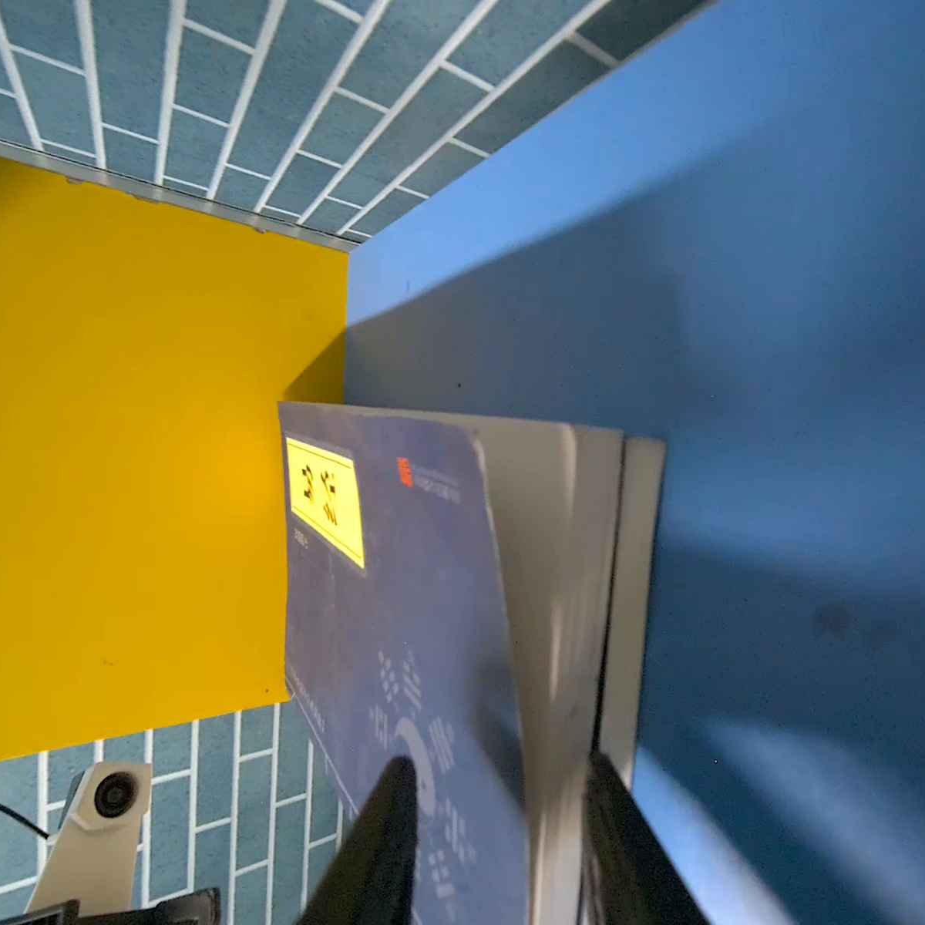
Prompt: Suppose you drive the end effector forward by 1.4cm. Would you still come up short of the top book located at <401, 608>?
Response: yes

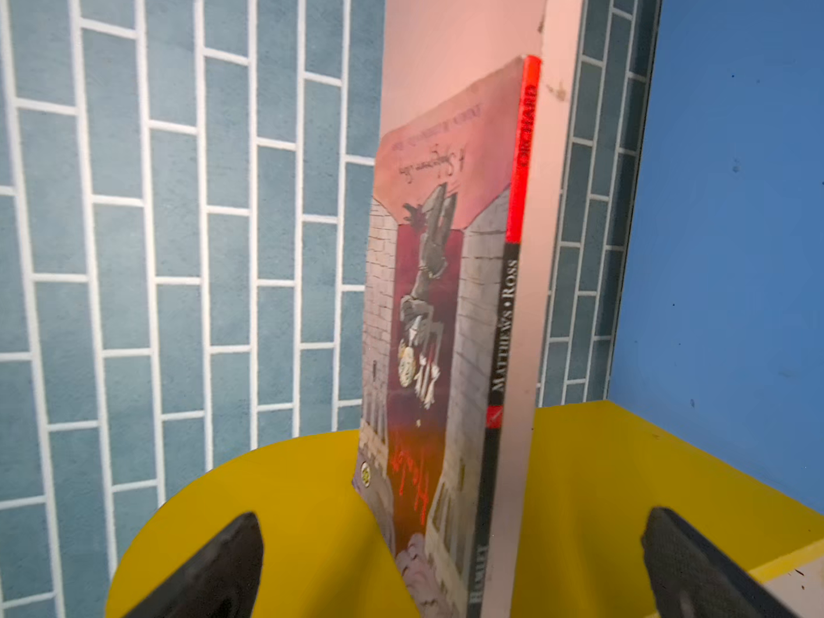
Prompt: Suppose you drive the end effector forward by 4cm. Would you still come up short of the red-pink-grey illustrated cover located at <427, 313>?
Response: yes

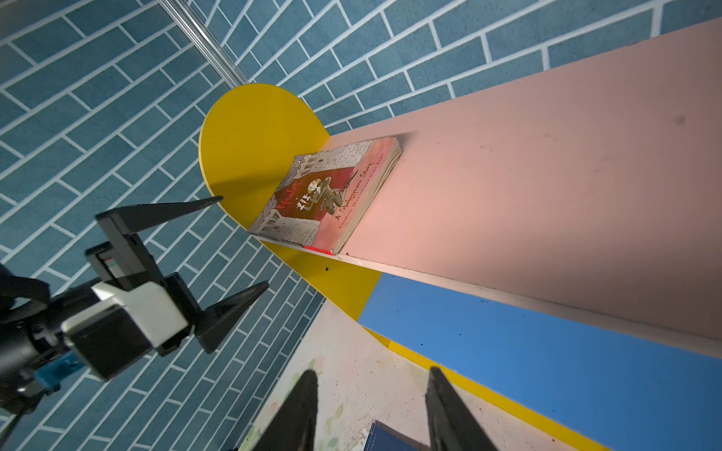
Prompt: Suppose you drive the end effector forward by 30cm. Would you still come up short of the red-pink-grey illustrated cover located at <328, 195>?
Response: no

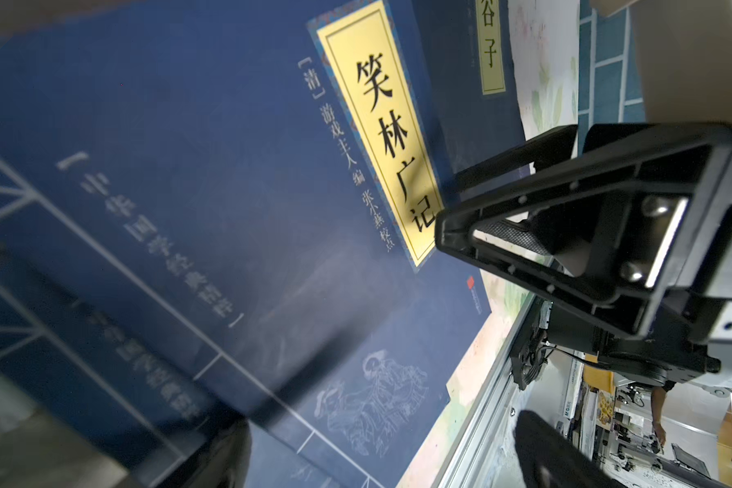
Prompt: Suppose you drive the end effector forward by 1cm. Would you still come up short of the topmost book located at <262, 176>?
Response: yes

